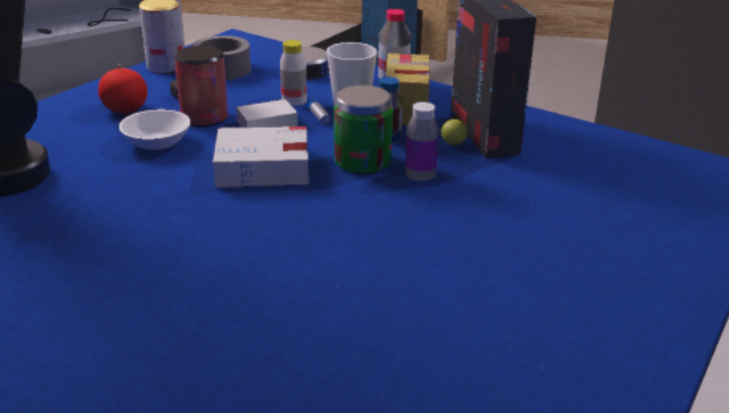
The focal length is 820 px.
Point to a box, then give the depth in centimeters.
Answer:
(491, 69), 115.7 centimeters

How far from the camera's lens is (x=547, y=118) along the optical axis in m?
1.351

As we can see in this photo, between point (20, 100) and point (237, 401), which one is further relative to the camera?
point (20, 100)

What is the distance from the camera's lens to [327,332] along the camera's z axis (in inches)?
34.52

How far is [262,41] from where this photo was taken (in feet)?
5.404

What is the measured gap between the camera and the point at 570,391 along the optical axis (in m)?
0.801

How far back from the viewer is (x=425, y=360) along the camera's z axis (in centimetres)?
83.9

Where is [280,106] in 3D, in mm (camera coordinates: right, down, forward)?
(-132, -159, 1310)

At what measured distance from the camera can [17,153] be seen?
112.0 cm

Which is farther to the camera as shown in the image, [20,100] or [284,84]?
[284,84]

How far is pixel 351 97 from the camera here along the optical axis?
114.6 cm

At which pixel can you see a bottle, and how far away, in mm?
(292,73), 1350 mm

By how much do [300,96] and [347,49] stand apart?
0.111m

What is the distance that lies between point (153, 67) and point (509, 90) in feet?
2.188

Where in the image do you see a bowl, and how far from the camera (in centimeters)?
(154, 128), 127.6 centimeters

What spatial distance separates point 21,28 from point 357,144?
455 millimetres

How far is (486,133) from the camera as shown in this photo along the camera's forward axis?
120.7 cm

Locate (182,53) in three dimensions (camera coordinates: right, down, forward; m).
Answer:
(-0.278, -0.235, 1.272)

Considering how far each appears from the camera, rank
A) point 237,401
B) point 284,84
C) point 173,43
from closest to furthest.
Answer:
1. point 237,401
2. point 284,84
3. point 173,43

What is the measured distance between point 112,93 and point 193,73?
0.142 metres

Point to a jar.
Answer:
(363, 129)
